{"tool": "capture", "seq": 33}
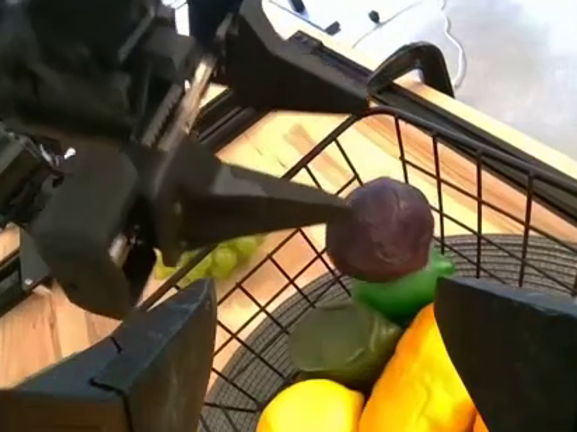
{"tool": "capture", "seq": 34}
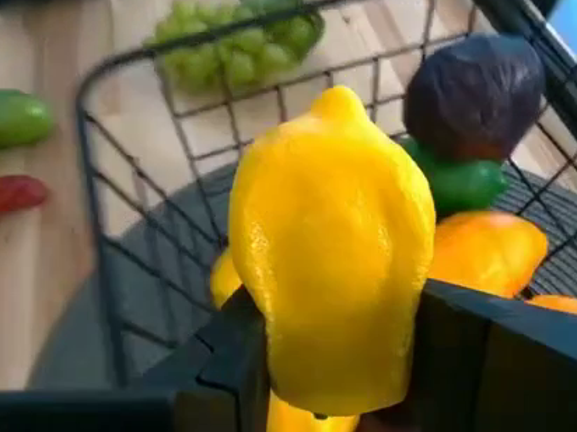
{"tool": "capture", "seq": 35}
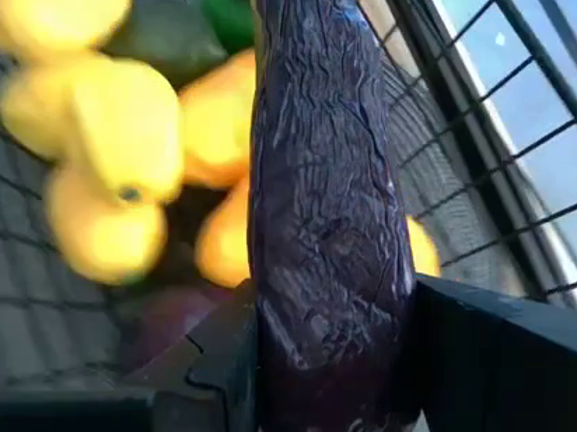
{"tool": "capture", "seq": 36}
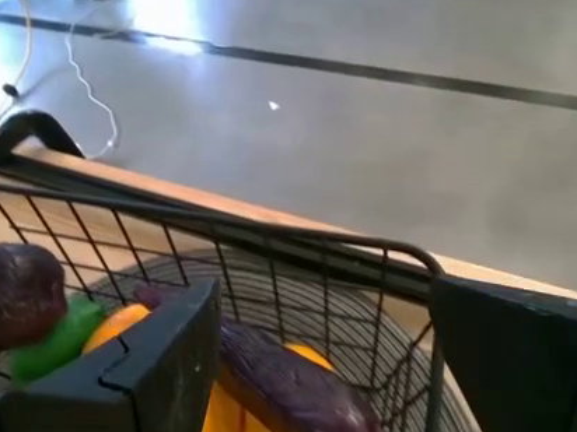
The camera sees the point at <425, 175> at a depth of 142 cm.
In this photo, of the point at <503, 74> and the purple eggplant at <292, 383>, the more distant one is the point at <503, 74>.
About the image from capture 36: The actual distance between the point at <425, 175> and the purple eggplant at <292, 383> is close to 130 cm.
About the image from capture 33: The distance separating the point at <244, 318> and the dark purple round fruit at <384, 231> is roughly 17 cm.
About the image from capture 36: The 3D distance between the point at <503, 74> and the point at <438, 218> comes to 71 cm.
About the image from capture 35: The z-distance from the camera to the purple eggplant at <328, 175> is 9 cm.
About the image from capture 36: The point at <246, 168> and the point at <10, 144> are 110 cm apart.
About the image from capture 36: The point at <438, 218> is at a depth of 132 cm.
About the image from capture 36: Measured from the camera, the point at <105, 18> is 225 cm away.
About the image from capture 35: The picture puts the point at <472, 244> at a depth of 28 cm.
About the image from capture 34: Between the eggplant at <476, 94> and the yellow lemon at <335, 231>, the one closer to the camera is the yellow lemon.
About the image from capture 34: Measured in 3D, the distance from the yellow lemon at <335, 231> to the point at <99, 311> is 21 cm.
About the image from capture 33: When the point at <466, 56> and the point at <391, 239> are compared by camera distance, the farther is the point at <466, 56>.
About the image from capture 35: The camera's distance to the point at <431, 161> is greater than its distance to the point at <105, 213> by 10 cm.
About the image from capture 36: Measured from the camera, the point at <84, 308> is 30 cm away.
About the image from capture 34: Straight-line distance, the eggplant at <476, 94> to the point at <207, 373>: 18 cm.
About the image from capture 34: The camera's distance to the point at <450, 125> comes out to 20 cm.
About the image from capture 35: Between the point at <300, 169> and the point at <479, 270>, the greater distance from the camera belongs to the point at <479, 270>.
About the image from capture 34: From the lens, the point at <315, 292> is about 9 cm away.
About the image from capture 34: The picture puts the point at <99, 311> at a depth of 26 cm.
